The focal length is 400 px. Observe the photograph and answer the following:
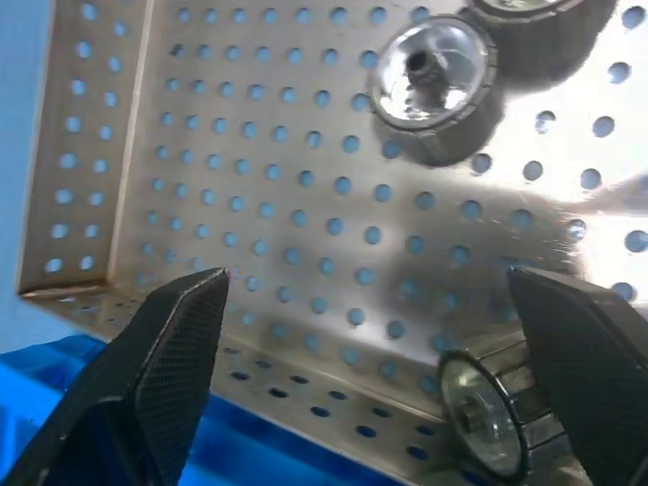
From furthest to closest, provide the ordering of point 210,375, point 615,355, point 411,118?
point 411,118 → point 210,375 → point 615,355

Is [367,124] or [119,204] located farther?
[119,204]

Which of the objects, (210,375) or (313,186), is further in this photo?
(313,186)

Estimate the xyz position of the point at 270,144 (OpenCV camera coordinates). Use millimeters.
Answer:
(-21, -38, 153)

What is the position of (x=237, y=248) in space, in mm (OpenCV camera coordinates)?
(-35, 2, 160)

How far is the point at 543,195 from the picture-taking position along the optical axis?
0.386 ft

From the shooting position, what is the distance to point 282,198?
0.152 meters

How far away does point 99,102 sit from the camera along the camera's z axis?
6.52 inches

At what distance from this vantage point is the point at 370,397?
135 mm

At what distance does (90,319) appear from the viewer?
149mm

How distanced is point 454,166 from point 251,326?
0.314 feet

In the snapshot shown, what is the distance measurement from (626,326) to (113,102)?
0.193 meters

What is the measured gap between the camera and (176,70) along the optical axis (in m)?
0.171

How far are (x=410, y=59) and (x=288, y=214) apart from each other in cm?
6.9

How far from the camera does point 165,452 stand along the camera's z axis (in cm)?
6.5

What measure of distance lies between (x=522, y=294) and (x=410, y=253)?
0.152ft

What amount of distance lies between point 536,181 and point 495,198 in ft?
0.040

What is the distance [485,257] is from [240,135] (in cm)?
10.3

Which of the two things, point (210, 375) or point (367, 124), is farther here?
point (367, 124)

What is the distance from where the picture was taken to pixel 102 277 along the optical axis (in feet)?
0.599

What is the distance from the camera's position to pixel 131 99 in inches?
6.94

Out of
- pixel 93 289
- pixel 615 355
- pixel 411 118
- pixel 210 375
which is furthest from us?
pixel 93 289

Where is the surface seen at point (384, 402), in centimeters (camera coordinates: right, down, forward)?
(2.0, 5.3, 13.3)
